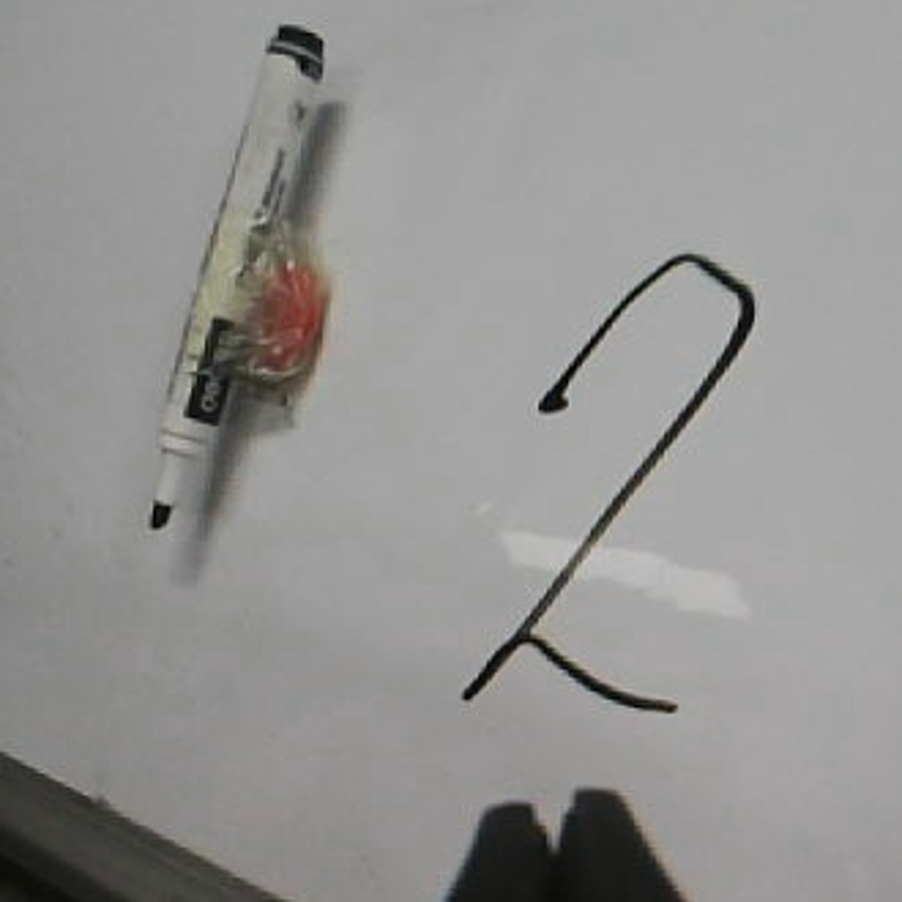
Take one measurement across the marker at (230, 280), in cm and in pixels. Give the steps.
True span ≈ 13.6 cm
Opposite edges: (161, 525), (302, 28)
Span in pixels = sqrt((302 - 161)^2 + (525 - 28)^2) = 517 px
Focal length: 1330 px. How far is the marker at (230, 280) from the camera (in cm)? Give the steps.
Depth = focal length * true span / span in pixels = 1330 * 13.6 / 517 = 35.0 cm
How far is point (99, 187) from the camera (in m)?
0.438
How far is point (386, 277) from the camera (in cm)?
35.3
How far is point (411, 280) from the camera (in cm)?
34.7
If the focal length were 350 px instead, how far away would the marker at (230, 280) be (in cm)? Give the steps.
Depth = focal length * true span / span in pixels = 350 * 13.6 / 517 = 9.2 cm
